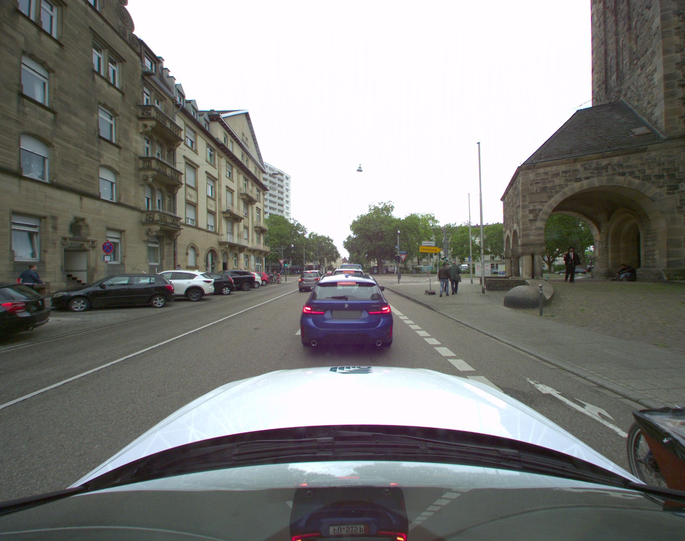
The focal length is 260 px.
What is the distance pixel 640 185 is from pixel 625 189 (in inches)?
19.2

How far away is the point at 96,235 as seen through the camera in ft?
47.7

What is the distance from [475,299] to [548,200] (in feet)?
23.4

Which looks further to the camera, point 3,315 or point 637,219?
point 637,219

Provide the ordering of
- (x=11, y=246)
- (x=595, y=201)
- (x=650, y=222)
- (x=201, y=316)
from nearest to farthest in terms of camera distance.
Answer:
(x=201, y=316)
(x=11, y=246)
(x=650, y=222)
(x=595, y=201)

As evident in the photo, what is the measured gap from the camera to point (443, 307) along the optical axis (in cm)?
991

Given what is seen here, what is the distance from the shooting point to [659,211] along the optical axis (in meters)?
11.7

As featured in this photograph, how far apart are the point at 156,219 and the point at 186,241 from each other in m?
5.16

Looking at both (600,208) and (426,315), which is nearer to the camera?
(426,315)

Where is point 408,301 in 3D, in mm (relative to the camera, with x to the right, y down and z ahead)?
(3075, 1583, 12834)

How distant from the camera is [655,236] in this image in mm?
12230

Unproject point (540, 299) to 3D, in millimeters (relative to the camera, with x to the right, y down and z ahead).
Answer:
(5763, 895, 7631)

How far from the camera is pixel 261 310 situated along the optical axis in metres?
10.3

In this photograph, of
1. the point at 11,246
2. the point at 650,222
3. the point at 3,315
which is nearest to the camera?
the point at 3,315

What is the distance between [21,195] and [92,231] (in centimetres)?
334

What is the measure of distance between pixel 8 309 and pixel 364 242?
217 ft

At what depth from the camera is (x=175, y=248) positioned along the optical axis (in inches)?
830

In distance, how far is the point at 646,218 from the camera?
12806 millimetres

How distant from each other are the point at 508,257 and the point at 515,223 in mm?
4358

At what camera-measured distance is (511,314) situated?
7974 millimetres

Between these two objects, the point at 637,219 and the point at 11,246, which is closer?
the point at 11,246

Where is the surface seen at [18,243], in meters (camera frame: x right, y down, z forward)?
(-15.00, -1.14, 11.69)

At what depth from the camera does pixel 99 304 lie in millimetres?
10278
